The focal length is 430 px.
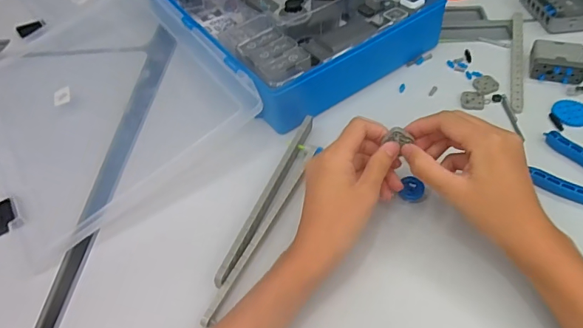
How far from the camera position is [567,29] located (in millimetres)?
533

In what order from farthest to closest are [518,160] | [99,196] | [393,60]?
[393,60] → [99,196] → [518,160]

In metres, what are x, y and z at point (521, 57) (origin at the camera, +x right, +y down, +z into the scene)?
(0.285, -0.132, 0.511)

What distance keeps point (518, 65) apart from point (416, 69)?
4.74 inches

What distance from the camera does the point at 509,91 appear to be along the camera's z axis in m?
0.479

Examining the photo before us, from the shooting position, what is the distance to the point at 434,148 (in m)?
0.370

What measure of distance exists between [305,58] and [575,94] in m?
0.309

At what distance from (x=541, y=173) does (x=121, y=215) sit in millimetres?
397

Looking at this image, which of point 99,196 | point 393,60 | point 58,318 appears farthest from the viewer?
point 393,60

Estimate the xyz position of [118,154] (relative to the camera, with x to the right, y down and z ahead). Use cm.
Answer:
(-18.9, -1.2, 48.3)

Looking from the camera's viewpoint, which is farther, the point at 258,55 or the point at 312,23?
the point at 312,23

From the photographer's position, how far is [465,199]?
31.5 cm

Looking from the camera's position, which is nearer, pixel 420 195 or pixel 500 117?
pixel 420 195

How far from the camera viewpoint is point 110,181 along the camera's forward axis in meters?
0.457

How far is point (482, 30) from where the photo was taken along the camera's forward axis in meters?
0.565

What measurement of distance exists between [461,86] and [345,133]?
0.221 metres

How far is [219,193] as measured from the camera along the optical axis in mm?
441

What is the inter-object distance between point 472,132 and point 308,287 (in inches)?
6.71

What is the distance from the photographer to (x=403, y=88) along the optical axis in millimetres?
505

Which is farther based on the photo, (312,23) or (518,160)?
(312,23)

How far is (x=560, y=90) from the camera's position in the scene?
0.472 m

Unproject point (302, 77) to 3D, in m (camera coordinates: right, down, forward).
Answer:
(0.013, -0.090, 0.443)

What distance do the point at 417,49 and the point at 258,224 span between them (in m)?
0.311
